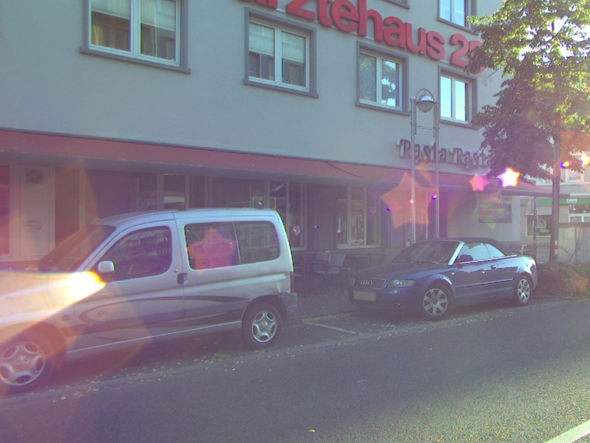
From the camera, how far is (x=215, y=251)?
6.64 m

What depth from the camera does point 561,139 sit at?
13468 mm

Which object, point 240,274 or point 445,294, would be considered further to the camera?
point 445,294

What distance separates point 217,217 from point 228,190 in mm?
4860

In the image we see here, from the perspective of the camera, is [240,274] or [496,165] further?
[496,165]

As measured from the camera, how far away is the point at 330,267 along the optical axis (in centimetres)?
1148

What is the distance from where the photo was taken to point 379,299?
823cm

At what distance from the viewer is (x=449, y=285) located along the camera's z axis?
8405 mm

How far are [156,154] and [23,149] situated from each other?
205 centimetres

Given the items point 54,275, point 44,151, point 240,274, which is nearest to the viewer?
point 54,275

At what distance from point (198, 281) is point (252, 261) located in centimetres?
77

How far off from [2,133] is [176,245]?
15.0 ft

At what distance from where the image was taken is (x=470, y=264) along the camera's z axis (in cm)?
878

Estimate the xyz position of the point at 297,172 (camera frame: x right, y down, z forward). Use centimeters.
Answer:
(6, -94, 987)

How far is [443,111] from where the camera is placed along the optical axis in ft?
52.0

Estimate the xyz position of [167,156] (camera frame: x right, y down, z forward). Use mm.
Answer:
(-2175, -1064, 8725)

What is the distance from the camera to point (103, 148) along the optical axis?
848 cm

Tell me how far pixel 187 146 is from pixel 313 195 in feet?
11.5

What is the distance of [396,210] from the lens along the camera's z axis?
14.2 meters

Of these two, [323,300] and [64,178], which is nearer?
[323,300]

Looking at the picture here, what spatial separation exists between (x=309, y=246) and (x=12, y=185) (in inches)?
250

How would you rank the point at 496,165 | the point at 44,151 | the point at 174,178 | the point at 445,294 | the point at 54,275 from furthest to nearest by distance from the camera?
the point at 174,178
the point at 496,165
the point at 445,294
the point at 44,151
the point at 54,275

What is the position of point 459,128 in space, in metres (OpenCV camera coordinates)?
(5.42, -2.92, 15.78)
